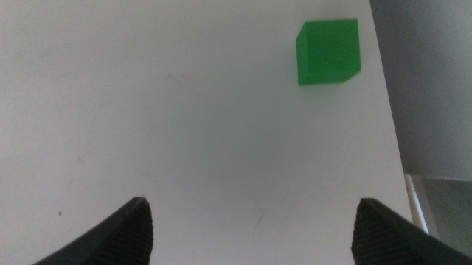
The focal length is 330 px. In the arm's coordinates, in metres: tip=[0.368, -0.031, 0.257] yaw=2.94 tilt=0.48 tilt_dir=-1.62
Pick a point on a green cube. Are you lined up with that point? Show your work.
Green cube: at (328, 48)
Spot straight below the gripper: (259, 188)
Offset right in the picture ≈ 0.062 m
Offset up in the picture ≈ 0.129 m
Picture right, in the arm's axes = (cos(yaw), sin(yaw)) = (cos(2.94), sin(2.94)) = (-0.980, 0.200)
Picture up, in the arm's axes = (-sin(yaw), cos(yaw)) = (-0.200, -0.980)
Move = offset right · picture right + offset up · picture up = 0.062 · (-0.980, 0.200) + 0.129 · (-0.200, -0.980) = (-0.087, -0.114) m
New position = tip + move = (0.368, -0.031) + (-0.087, -0.114) = (0.281, -0.145) m
Distance to move = √((-0.087)² + (-0.114)²) = 0.143 m
Lined up (within 0.02 m)? 0.143 ≥ 0.02, so no
